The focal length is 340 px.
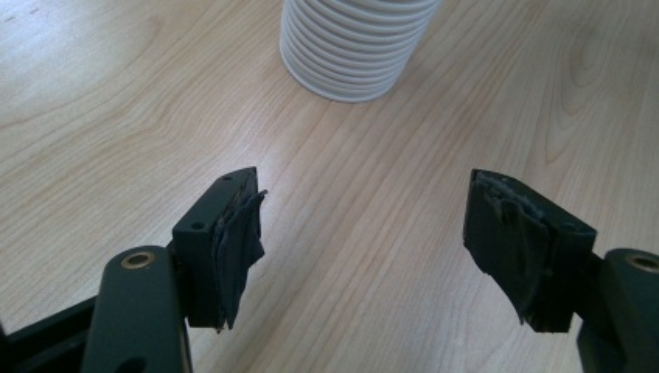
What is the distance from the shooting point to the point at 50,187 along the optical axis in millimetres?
137

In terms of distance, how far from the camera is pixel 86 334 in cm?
6.0

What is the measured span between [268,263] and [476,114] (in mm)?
148

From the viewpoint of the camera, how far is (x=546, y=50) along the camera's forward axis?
23.7 centimetres

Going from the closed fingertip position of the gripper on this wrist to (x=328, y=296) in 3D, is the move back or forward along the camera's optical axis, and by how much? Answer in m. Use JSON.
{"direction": "forward", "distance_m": 0.029}

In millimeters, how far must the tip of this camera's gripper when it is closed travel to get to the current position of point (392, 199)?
57

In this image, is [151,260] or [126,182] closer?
[151,260]

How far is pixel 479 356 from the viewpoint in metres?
0.145

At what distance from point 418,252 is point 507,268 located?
76 mm

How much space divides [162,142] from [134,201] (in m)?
0.030

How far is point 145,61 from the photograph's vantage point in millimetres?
170

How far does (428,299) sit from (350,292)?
1.41 inches

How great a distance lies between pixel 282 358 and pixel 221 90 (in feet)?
0.420

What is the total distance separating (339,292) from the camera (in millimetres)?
144

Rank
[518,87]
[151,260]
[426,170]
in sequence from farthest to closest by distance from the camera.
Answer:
[518,87]
[426,170]
[151,260]

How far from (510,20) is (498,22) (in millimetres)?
12

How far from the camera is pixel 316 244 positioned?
150mm

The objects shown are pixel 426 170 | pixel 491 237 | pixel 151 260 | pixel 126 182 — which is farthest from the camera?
pixel 426 170

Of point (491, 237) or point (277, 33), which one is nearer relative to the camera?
point (491, 237)

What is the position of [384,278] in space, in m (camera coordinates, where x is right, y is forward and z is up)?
(0.024, 0.150, -0.041)

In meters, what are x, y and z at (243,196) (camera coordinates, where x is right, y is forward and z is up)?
(-0.023, 0.090, -0.003)

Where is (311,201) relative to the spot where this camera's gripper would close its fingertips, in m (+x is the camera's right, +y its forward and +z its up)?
(-0.018, 0.044, 0.001)

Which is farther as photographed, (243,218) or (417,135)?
(417,135)

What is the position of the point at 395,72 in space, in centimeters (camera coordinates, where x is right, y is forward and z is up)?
(3.5, 17.8, 6.0)

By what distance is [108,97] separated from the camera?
15.8 cm

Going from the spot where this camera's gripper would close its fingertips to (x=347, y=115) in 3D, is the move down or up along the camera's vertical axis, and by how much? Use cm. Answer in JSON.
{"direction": "up", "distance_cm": 4.5}

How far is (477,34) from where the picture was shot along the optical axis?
0.229 metres
